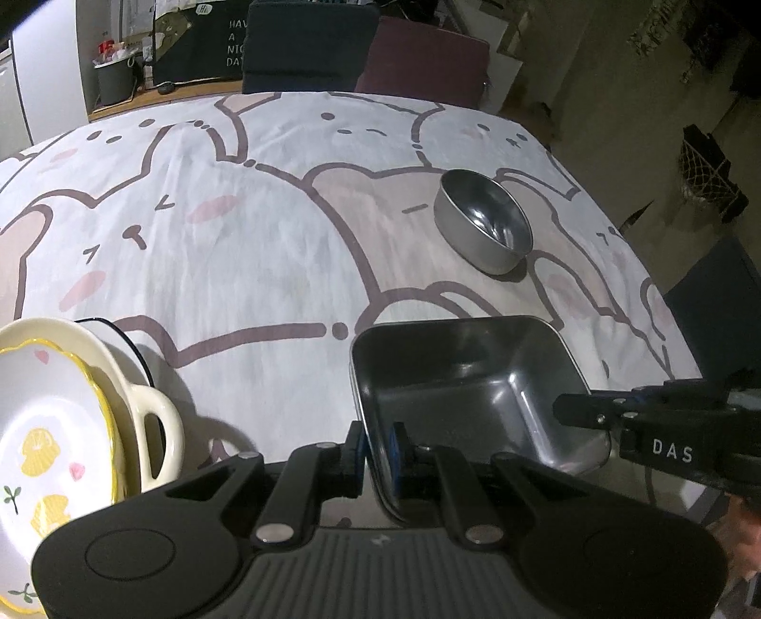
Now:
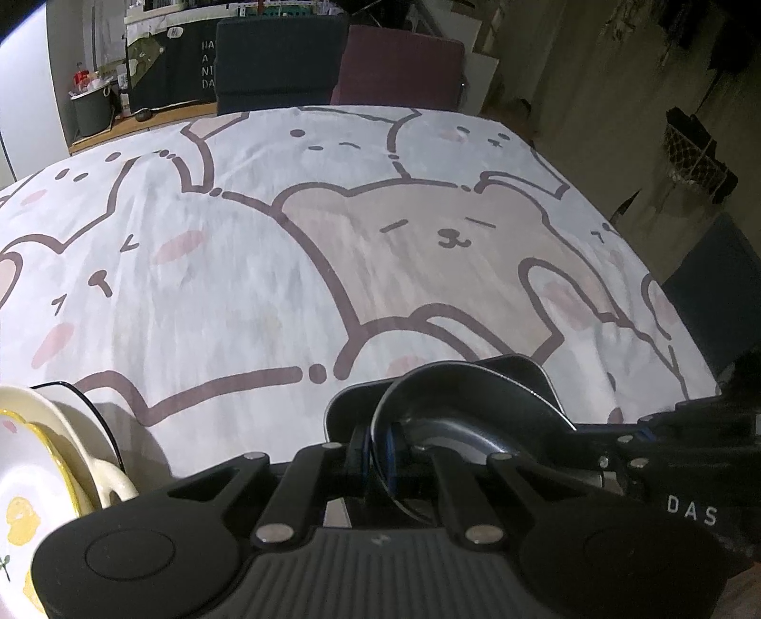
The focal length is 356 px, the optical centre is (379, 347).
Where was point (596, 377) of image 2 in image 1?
[592, 363]
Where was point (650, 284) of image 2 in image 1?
[649, 287]
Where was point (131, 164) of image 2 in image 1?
[166, 130]
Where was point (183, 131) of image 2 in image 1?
[217, 105]
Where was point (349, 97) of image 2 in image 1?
[375, 86]
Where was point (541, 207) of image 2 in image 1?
[552, 206]
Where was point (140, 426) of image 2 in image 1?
[169, 367]
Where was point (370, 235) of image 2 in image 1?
[393, 215]
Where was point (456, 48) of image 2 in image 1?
[481, 47]
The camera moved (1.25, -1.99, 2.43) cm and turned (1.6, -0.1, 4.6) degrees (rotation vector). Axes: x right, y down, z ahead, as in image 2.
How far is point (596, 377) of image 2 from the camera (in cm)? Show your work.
In image 1: (592, 363)
Lens distortion: too large to triangulate
Depth ≈ 27.5 cm
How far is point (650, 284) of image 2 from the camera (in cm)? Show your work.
In image 1: (649, 287)
Lens distortion: too large to triangulate
Depth ≈ 38.2 cm
